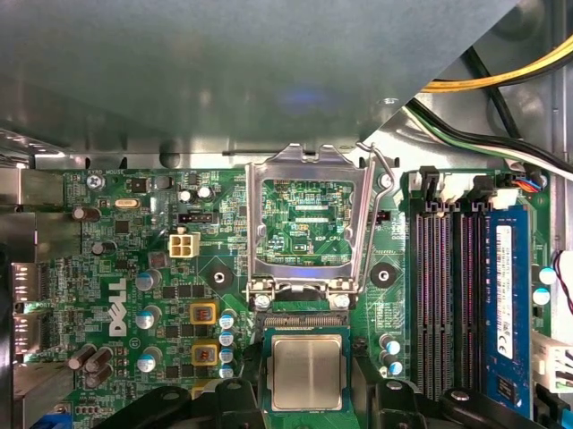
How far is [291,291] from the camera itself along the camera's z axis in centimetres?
15.9

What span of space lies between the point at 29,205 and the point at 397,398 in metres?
0.149

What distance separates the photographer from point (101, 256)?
16.0cm

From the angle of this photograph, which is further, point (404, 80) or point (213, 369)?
point (213, 369)

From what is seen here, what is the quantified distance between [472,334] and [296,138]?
0.117 m

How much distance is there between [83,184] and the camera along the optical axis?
161 millimetres

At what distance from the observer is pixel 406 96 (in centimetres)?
9.3

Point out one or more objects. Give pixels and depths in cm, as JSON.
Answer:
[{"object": "cpu", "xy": [306, 370], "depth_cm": 15.0}, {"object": "green motherboard", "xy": [135, 269], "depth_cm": 16.1}, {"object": "open socket", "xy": [306, 320], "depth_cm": 15.6}]

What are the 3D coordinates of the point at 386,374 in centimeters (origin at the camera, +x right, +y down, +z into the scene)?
(4.6, 7.1, 16.2)

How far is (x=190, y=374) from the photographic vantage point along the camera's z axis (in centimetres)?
16.0

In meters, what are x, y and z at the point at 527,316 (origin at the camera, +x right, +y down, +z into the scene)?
(0.091, 0.037, 0.132)

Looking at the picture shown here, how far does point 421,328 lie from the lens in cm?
16.1

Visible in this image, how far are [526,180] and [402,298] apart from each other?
0.074 m

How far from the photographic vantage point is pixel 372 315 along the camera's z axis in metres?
0.164

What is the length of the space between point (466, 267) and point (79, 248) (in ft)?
0.576

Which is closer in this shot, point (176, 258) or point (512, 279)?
point (512, 279)

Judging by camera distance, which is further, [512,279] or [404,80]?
[512,279]

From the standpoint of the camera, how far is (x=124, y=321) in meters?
0.161
